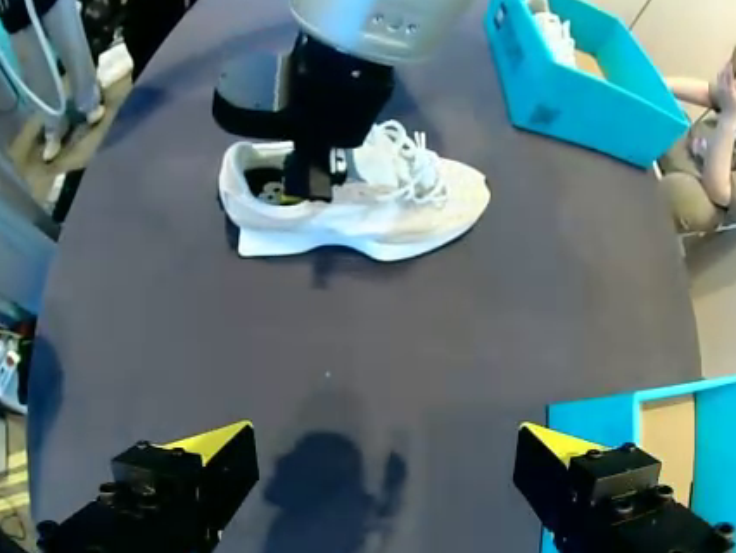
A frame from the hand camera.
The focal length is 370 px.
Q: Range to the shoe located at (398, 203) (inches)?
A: Maybe 13.3 in.
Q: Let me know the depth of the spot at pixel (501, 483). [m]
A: The depth is 0.322 m.
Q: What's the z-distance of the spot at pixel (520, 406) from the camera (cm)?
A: Somewhere near 35.3 cm.
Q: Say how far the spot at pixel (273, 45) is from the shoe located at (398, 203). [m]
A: It comes to 0.431 m.
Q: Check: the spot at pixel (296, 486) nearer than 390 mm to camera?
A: yes
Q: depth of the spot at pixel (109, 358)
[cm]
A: 33.0 cm from the camera.
